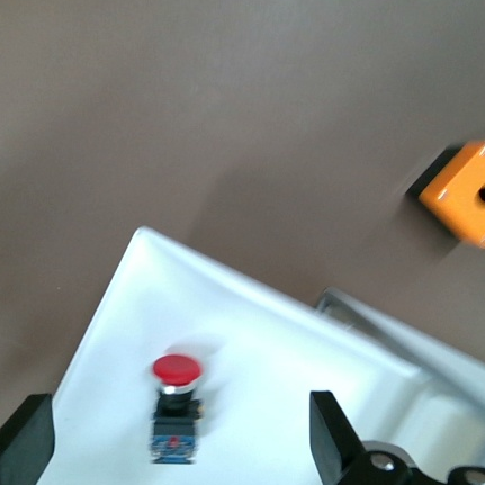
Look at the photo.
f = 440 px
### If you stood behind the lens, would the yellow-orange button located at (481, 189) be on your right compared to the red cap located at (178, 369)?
yes

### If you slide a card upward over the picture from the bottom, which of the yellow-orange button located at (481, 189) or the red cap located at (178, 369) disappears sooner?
the red cap

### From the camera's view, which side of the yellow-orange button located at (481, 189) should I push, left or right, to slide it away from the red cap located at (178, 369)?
left

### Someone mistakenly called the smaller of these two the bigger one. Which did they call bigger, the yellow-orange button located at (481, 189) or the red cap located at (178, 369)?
the red cap

